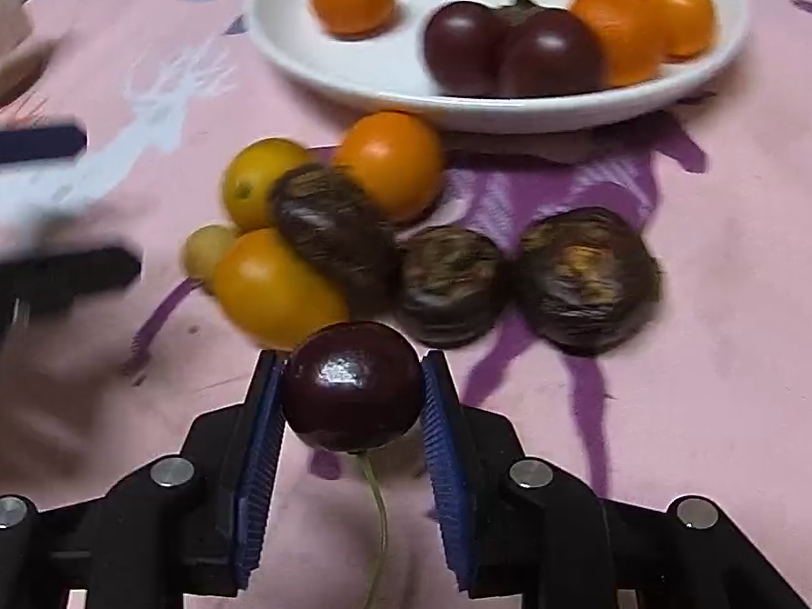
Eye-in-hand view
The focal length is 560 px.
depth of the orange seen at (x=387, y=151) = 18 cm
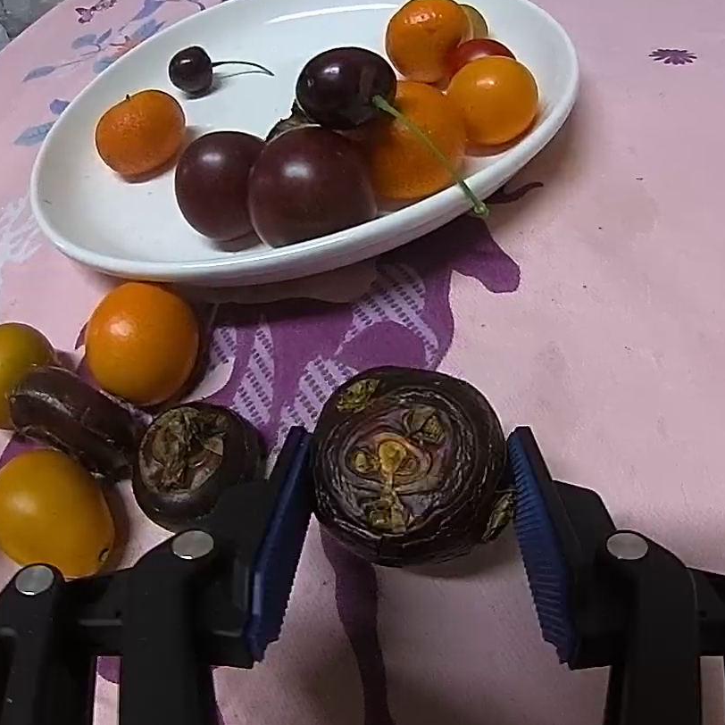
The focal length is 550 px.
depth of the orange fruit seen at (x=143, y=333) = 15 cm
